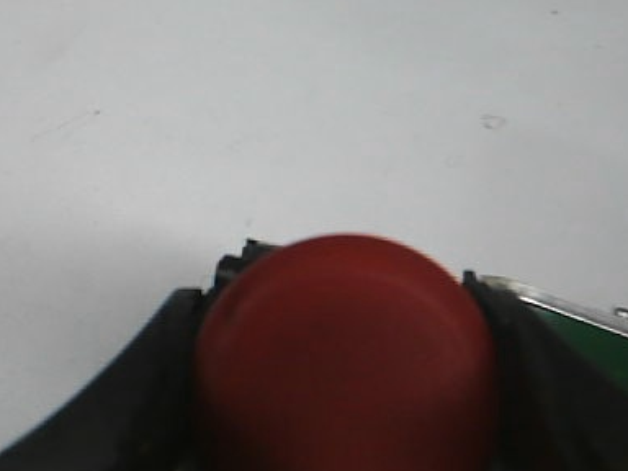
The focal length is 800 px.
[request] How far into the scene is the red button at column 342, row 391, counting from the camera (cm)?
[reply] Approx. 9.9 centimetres.
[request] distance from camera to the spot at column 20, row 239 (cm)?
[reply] Approx. 28.3 centimetres.
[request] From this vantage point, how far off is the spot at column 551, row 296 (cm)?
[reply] Approx. 31.1 centimetres.
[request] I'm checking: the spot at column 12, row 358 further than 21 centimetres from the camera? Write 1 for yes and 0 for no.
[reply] 1
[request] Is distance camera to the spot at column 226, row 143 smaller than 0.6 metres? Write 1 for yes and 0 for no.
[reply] 1
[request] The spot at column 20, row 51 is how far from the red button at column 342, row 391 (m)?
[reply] Approx. 0.237 metres.
